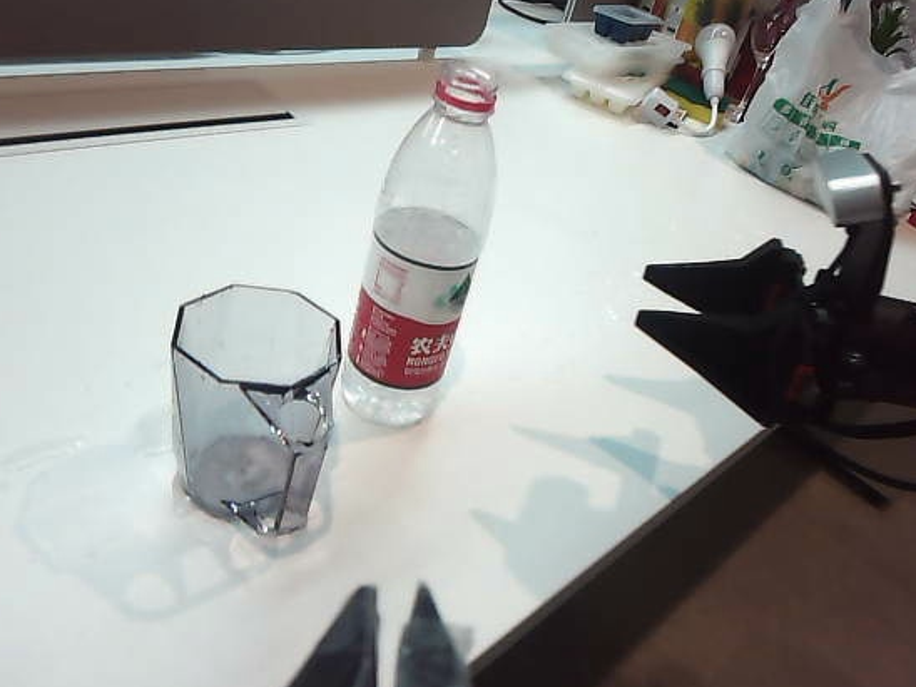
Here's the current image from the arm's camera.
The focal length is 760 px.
Do you know how wide the bottle located at (433, 203) is? Answer in mm. No need to be exact. Tell me briefly. Edge to edge, the bottle located at (433, 203) spans 61 millimetres.
Which one is closer to the lens, the white plastic bag or the bottle located at (433, 203), in this image? Use a full sentence. In this photo, of the white plastic bag and the bottle located at (433, 203), the one closer to the camera is the bottle.
What is the maximum extent of the bottle located at (433, 203)? Answer in mm. No need to be exact. Use a full sentence. Measured end to end, the bottle located at (433, 203) is approximately 224 millimetres.
